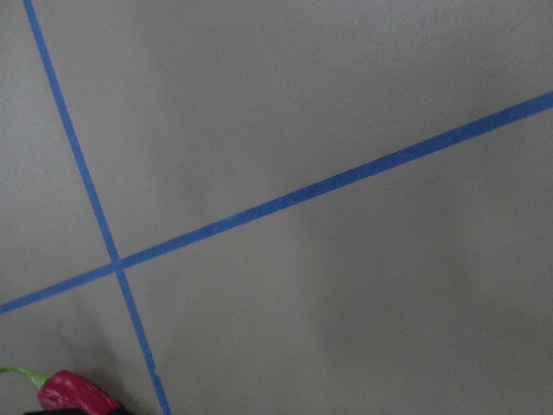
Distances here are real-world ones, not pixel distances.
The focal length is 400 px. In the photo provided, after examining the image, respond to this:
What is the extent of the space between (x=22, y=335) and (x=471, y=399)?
0.42 metres

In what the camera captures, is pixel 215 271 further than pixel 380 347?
Yes

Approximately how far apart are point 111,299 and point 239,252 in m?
0.14

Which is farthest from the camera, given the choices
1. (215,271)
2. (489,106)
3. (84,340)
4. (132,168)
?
(84,340)

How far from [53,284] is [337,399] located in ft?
0.96

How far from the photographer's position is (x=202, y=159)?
0.34 m

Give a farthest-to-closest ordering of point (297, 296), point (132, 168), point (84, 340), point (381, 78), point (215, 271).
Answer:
point (84, 340), point (132, 168), point (215, 271), point (297, 296), point (381, 78)

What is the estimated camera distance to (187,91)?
338mm

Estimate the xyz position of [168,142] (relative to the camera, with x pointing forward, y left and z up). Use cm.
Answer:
(34.6, 9.4, 5.5)

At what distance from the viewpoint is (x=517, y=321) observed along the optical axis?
10.50 inches

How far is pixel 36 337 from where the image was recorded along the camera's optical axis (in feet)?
1.34

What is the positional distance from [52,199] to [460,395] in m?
0.39

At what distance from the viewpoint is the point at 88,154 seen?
0.38 m

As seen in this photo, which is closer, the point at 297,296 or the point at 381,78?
the point at 381,78

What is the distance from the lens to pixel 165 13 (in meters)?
0.34

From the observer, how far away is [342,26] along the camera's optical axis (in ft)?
0.96

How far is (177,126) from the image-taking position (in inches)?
13.48

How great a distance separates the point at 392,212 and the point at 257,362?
16.6 cm

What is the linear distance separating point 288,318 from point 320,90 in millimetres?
180

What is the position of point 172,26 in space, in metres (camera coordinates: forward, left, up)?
(0.340, 0.089, 0.153)

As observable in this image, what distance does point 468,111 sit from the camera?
269 millimetres

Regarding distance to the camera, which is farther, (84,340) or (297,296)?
(84,340)

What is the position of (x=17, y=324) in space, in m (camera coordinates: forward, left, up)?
(0.416, 0.272, -0.124)
